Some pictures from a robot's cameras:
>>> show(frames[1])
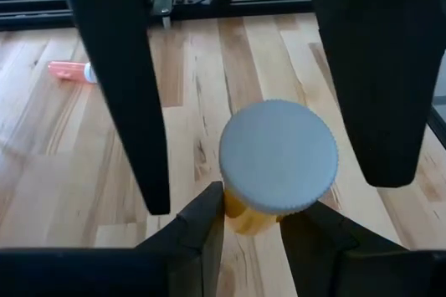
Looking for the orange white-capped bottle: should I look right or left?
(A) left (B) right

(A) left

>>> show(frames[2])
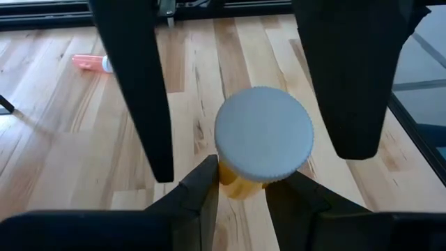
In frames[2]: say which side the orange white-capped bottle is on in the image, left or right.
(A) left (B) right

(A) left

